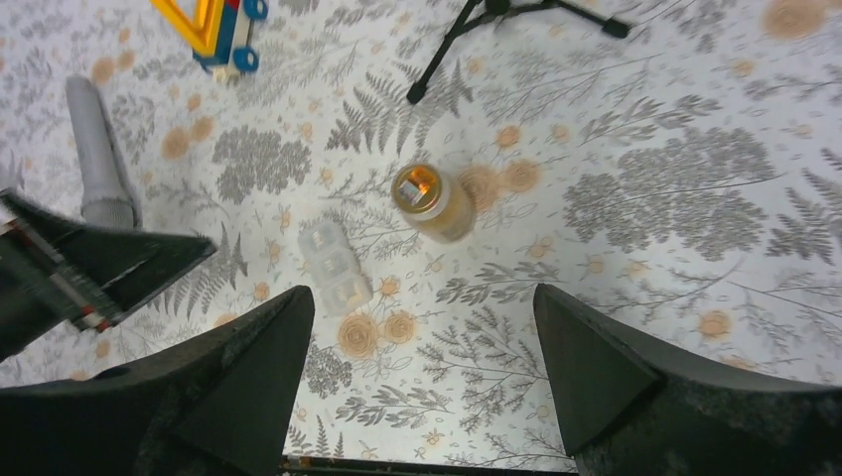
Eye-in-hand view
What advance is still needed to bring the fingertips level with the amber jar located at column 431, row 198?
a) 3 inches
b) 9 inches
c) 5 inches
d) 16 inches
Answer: c
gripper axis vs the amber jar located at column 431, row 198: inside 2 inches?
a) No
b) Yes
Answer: a
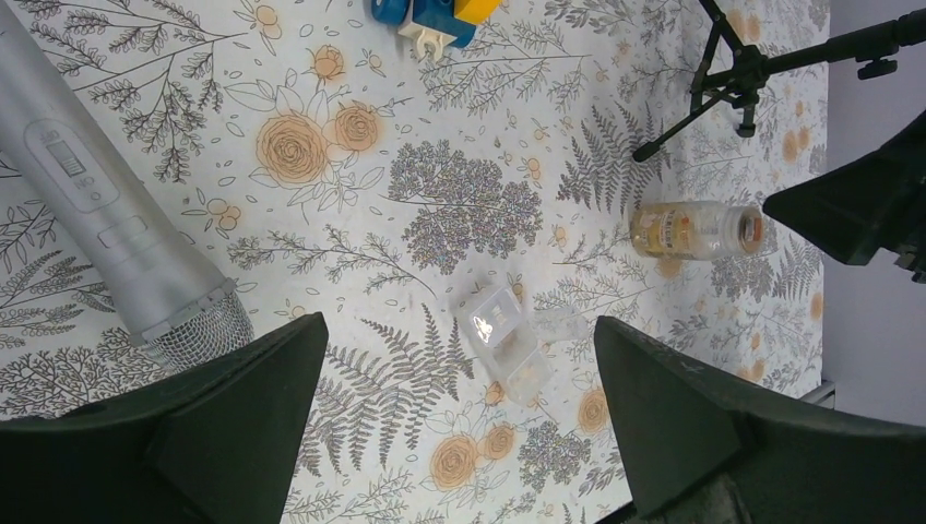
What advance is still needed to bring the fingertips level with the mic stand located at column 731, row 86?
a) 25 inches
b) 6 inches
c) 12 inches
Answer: c
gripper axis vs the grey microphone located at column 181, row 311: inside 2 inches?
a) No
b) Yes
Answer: a
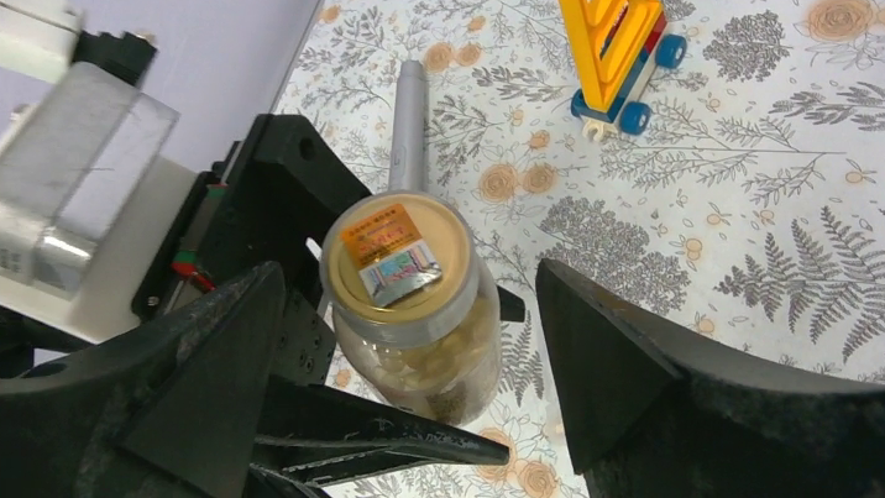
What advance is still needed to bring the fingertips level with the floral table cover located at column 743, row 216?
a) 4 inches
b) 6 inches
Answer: b
